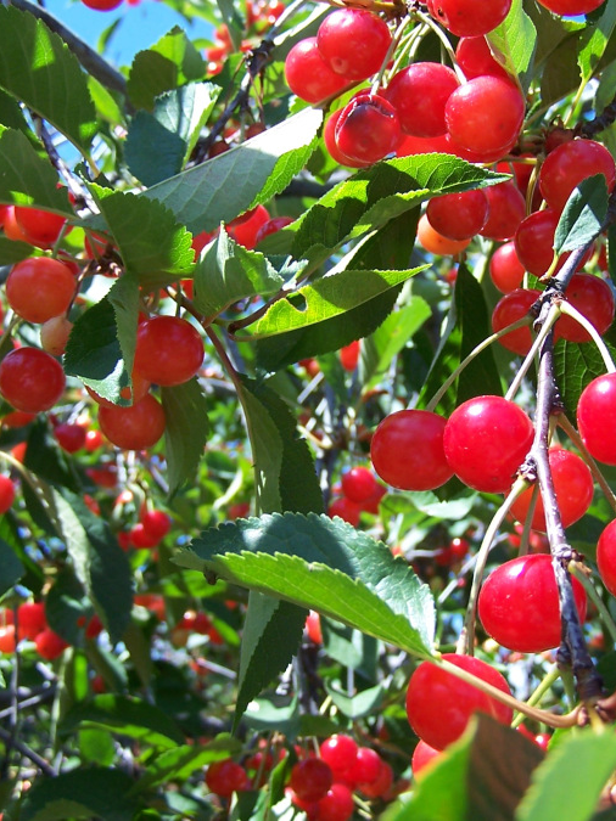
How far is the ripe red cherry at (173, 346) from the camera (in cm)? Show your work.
Endpoints: (169, 315), (169, 387)
Actual span ≈ 2.1 cm
Apparent span = 387 − 315 = 72 px
Focal length ≈ 1200 px
Depth = focal length × actual span / apparent span = 1200 × 2.1 / 72 = 35.0 cm
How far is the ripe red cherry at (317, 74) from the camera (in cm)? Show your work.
Endpoints: (293, 46), (333, 97)
Actual span ≈ 2.0 cm
Apparent span = √((333 − 293)² + (97 − 46)²) = 65 px
Depth = focal length × actual span / apparent span = 1200 × 2.0 / 65 = 36.9 cm
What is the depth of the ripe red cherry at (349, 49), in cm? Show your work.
Endpoints: (316, 41), (391, 41)
Actual span ≈ 2.2 cm
Apparent span = 391 − 316 = 75 px
Depth = focal length × actual span / apparent span = 1200 × 2.2 / 75 = 35.2 cm
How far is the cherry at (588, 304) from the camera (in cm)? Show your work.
Endpoints: (583, 272), (583, 342)
Actual span ≈ 2.1 cm
Apparent span = 342 − 272 = 70 px
Depth = focal length × actual span / apparent span = 1200 × 2.1 / 70 = 36.0 cm
